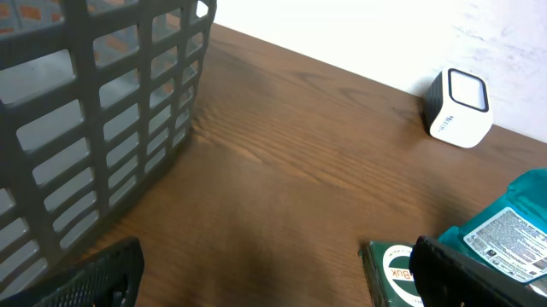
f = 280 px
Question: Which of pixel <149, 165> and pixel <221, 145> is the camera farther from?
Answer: Given pixel <149, 165> and pixel <221, 145>, the farther one from the lens is pixel <221, 145>.

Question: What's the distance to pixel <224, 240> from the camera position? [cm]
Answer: Measured from the camera, pixel <224, 240> is 24.8 centimetres away.

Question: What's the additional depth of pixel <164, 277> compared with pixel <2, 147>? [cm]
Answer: The distance from the camera to pixel <164, 277> minus the distance to pixel <2, 147> comes out to 11.8 centimetres.

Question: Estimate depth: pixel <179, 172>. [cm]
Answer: The distance from the camera to pixel <179, 172> comes out to 28.7 centimetres.

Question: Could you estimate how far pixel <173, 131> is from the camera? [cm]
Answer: Pixel <173, 131> appears at a camera distance of 23.3 centimetres.

